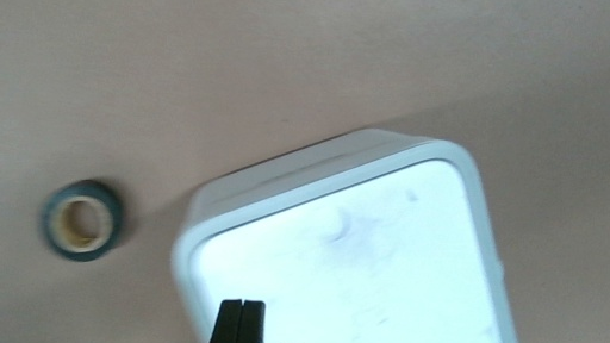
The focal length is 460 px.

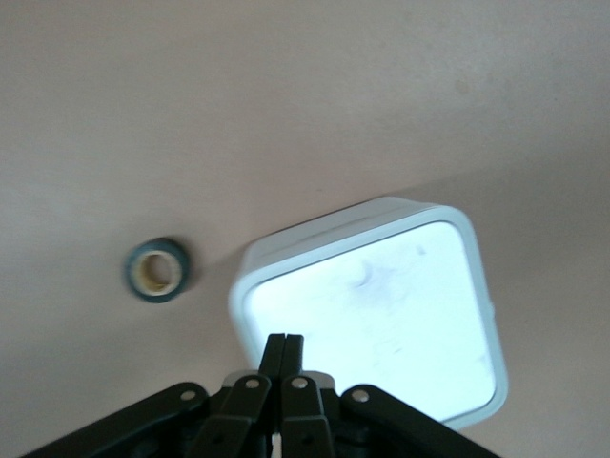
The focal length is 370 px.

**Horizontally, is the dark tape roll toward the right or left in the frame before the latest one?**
left

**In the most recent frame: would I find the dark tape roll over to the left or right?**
left

